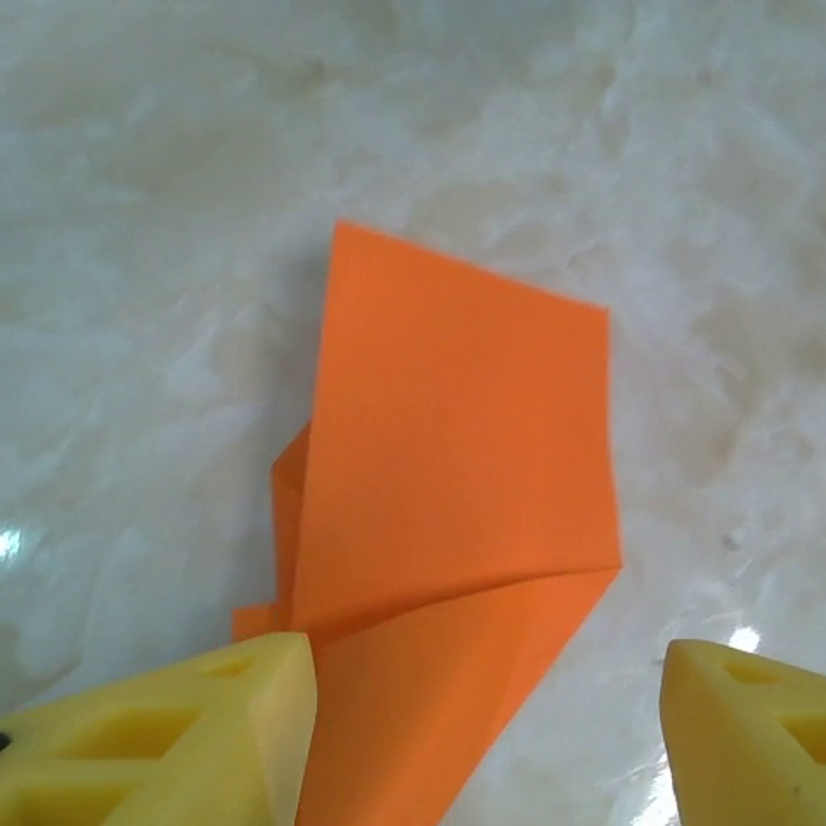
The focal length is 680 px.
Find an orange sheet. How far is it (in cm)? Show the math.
Location: (447, 518)
Opposite edges: (273, 513), (596, 598)
Size in the image = √((596 - 273)² + (598 - 513)²) = 334 px
Physical size ≈ 9.4 cm
Distance from the camera = focal length · physical size / size in the image = 680 · 9.4 / 334 = 19.1 cm
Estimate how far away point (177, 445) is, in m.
0.18
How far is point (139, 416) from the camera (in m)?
0.18
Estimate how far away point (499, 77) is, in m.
0.27
